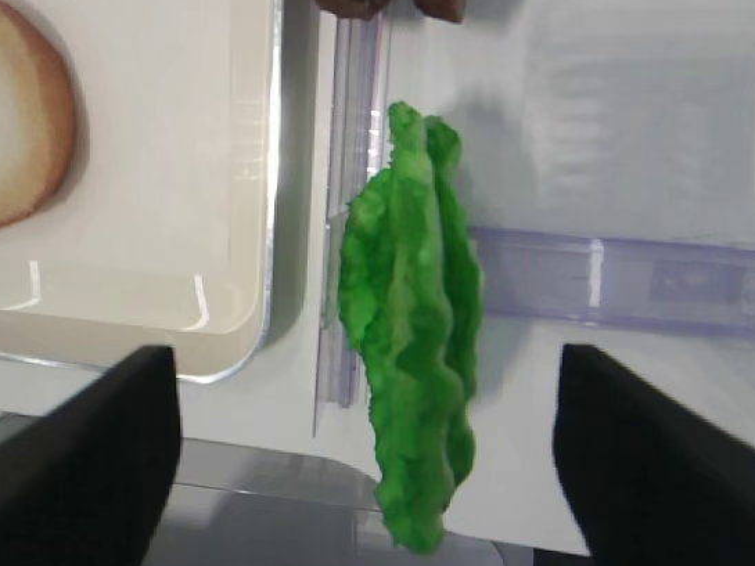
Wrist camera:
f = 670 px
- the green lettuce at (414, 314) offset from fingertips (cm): 1.0 right, 0.7 up, 1.6 forward
